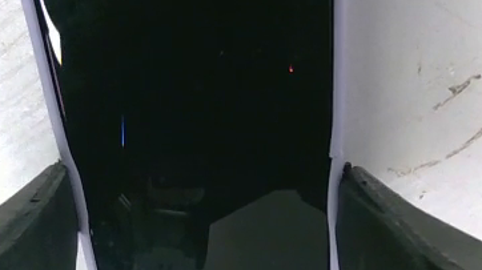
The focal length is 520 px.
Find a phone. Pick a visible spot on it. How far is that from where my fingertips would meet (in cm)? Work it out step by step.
Where the fingertips would meet: at (211, 177), depth ≈ 14.9 cm
Phone: at (181, 57), depth ≈ 12.6 cm
Forward = object depth - fingertip depth = 12.6 - 14.9 = -2.3 cm
Right of the fingertips ≈ -0.7 cm
Down from the fingertips ≈ -3.2 cm
Total distance = √(forward² + right² + down²) = √((-2.3)² + (-0.7)² + (-3.2)²) = 4.0 cm
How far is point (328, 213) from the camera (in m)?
0.144
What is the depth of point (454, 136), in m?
0.149
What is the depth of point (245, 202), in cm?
14.2
